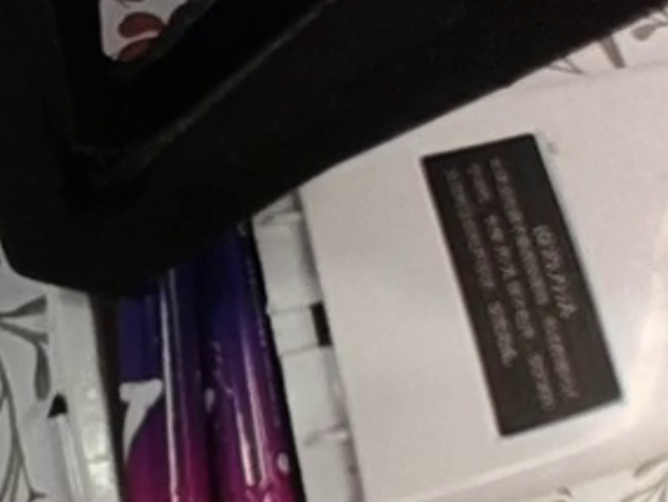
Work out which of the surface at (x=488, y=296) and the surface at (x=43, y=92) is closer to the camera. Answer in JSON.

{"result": "surface at (x=43, y=92)"}

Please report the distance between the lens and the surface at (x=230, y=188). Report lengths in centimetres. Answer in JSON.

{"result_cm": 7.7}

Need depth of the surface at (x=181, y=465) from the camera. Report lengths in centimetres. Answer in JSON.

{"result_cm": 9.0}

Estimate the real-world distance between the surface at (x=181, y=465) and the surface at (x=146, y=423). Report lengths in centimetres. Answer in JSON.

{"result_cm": 0.7}

